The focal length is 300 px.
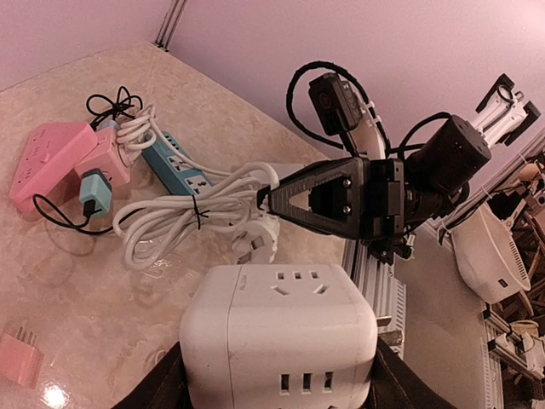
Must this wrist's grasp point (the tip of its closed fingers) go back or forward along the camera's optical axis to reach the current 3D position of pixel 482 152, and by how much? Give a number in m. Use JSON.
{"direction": "forward", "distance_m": 0.132}

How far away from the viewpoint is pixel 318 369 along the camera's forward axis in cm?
7.3

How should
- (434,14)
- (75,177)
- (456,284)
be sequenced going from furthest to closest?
(456,284) → (434,14) → (75,177)

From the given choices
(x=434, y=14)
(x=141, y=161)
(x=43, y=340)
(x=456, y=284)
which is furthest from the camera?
(x=456, y=284)

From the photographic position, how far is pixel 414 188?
0.897 ft

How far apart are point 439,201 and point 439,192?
13mm

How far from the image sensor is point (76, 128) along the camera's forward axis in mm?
307

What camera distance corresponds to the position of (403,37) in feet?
1.97

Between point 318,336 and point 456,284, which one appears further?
point 456,284

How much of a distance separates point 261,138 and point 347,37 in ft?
1.09

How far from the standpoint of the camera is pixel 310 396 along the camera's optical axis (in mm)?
62

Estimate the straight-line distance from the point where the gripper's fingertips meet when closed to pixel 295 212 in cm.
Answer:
13.5

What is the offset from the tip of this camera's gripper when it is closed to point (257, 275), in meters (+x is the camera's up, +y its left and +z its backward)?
(0.027, 0.006, -0.003)

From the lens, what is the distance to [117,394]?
0.24 metres

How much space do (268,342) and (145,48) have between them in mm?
825

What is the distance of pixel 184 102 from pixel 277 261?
39.2 cm

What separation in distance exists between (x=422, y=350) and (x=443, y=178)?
419 millimetres

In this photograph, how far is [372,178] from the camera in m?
0.24

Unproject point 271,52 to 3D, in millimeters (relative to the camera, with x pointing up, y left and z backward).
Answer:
(401, 5, -724)

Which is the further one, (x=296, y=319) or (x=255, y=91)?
(x=255, y=91)

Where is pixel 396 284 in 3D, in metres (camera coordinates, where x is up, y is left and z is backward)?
(-0.166, -0.259, -0.583)

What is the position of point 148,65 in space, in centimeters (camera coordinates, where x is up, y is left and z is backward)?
(33.8, 30.2, -63.3)

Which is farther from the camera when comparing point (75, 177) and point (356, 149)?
point (75, 177)

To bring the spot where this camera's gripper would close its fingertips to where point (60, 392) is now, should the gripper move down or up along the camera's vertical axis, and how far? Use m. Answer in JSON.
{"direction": "down", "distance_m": 0.135}

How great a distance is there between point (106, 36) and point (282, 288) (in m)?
0.74

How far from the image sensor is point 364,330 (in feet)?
0.25

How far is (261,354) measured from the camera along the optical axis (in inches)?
2.85
